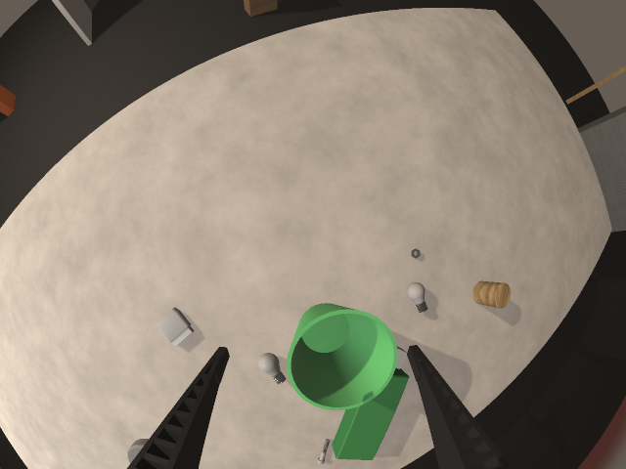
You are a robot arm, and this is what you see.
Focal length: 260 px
Compared with the plug near <175, 326>, the nut near <418, 252> is farther from the lens by 4.2 cm.
The distance between the lens and the bolt near <323, 452> is 25.1 cm.
Along the camera's viewing axis, the cup near <340, 357> is 25.1 cm out.
The distance between the lens and the block near <369, 422> is 23.6 cm.
The cylinder near <492, 294> sits 25.6 cm from the camera.
Along the camera's viewing axis, the bulb near <271, 366> is 24.3 cm out.
Out of the spot at pixel <248, 237> and the spot at pixel <378, 329>, the one further from the camera is the spot at pixel <248, 237>.
Out of the spot at pixel <264, 222> and the spot at pixel <465, 4>, closest to the camera is the spot at pixel <264, 222>.
